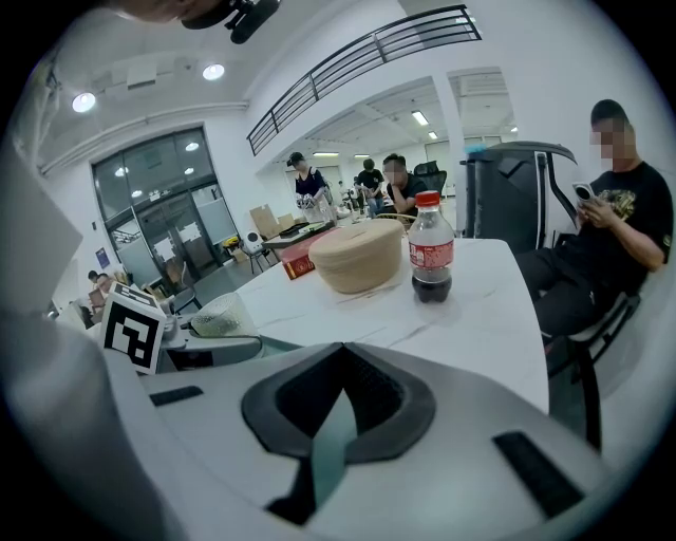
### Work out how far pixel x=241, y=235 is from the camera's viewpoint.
4.37 meters

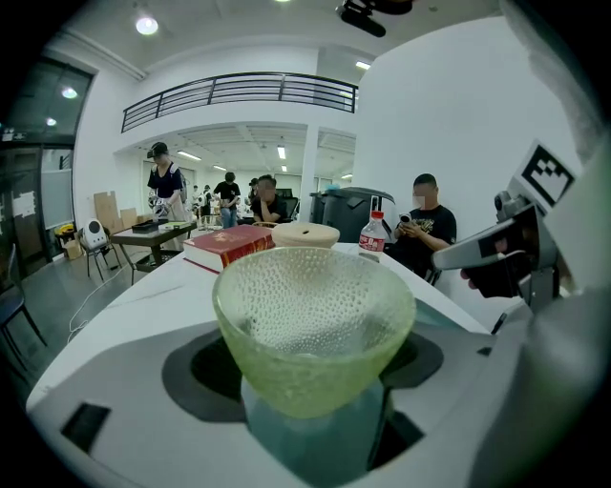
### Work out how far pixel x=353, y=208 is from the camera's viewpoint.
1.18 meters

